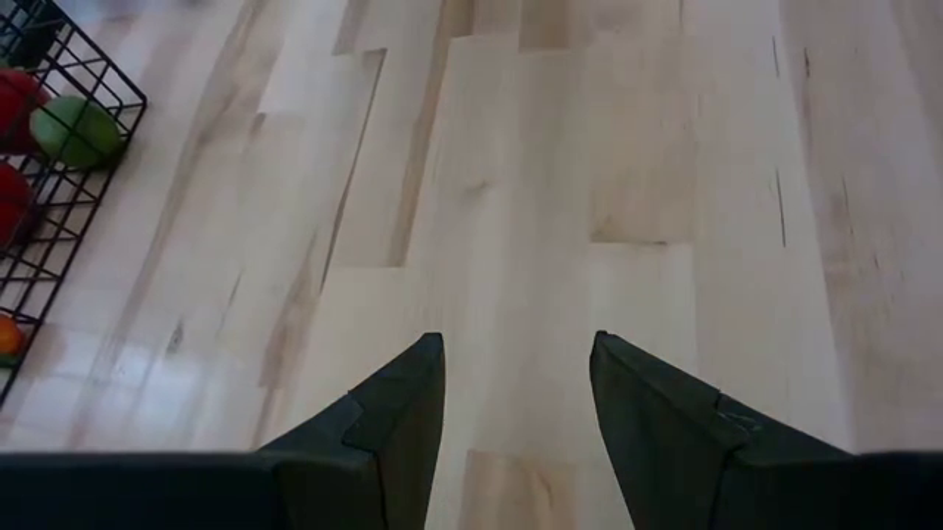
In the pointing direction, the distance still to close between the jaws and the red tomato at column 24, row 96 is 26 centimetres.
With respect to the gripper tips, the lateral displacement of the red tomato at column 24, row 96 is 33 centimetres to the left.
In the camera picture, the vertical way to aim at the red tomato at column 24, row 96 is up.
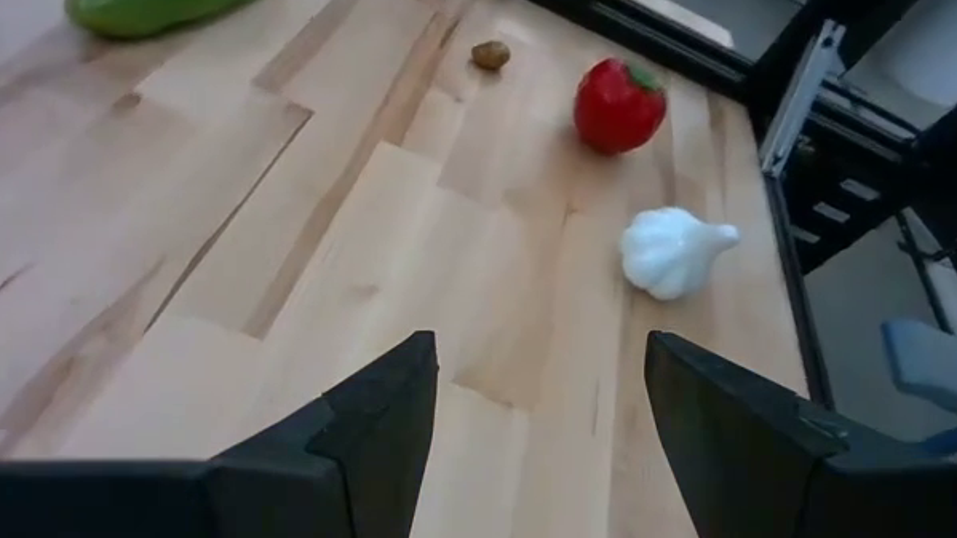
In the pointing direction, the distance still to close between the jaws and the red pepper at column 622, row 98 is 29 centimetres.
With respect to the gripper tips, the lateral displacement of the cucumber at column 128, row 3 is 22 centimetres to the left.
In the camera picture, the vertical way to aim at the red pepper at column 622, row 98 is up.
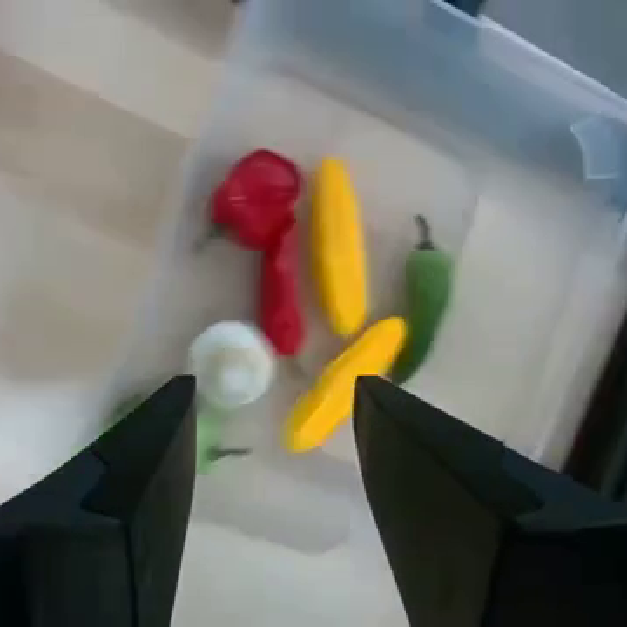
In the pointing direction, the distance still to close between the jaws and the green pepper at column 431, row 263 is 11 centimetres.
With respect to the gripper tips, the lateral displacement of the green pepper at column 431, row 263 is 6 centimetres to the right.
